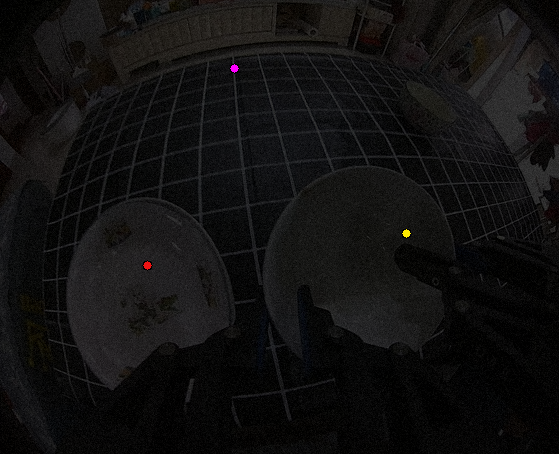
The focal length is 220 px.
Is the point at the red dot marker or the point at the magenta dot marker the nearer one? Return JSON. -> {"value": "point at the red dot marker"}
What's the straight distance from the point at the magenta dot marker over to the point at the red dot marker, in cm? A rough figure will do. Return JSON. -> {"value_cm": 36}
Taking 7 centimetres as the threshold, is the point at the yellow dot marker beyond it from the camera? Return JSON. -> {"value": true}
